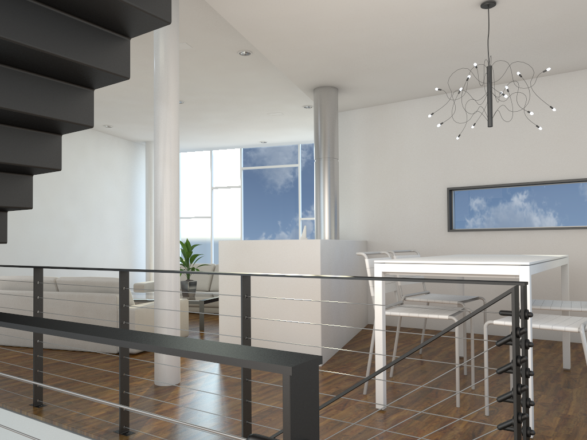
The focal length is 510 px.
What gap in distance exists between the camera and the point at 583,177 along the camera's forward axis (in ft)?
13.4

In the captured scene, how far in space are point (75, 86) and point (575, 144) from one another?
3763 mm

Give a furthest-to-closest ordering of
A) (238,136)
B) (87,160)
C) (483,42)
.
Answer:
(238,136) → (87,160) → (483,42)

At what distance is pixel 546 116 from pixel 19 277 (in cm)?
457

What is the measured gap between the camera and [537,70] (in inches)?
161

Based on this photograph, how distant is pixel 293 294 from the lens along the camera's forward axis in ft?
11.3

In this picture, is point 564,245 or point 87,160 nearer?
point 564,245

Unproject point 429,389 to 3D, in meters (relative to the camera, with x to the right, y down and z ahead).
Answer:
(0.76, 0.87, 2.82)

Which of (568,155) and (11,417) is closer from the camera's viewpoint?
(11,417)

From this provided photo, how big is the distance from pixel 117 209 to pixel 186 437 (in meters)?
5.82

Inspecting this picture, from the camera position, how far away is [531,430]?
1.29 meters

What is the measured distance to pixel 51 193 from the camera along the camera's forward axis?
623cm

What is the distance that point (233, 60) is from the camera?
173 inches

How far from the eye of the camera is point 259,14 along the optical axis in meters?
3.06

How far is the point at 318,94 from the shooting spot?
4486mm

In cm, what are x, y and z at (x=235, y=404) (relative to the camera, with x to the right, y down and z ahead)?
(-30, 87, 259)

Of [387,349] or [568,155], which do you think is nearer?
[387,349]

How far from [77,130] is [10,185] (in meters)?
0.46

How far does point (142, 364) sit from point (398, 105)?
3.34 m

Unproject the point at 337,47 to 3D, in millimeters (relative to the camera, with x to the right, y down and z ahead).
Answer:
(310, -1312, 3593)

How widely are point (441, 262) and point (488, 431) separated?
0.75 meters

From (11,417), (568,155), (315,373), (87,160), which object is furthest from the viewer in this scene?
(87,160)

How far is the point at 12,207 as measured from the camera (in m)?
2.40
